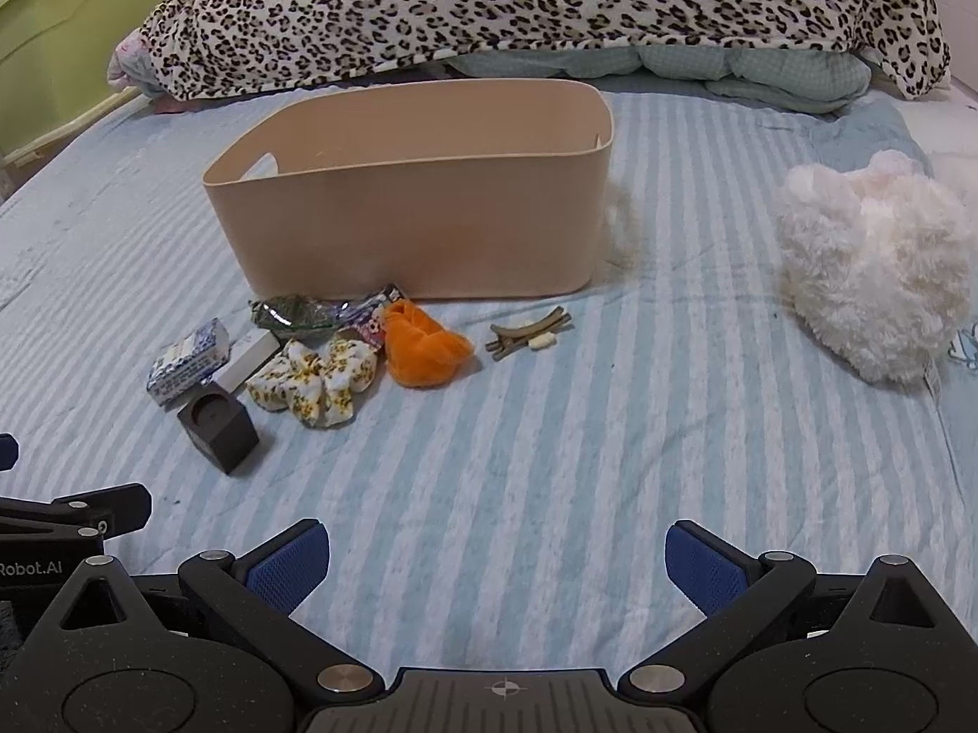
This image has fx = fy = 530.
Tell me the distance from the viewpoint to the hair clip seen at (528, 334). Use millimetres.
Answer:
342 mm
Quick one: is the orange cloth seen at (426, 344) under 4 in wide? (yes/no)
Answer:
yes
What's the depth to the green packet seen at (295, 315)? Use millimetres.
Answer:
348 mm
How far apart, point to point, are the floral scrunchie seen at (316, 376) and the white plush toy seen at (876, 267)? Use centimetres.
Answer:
36.2 cm
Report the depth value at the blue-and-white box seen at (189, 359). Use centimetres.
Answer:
31.2 cm
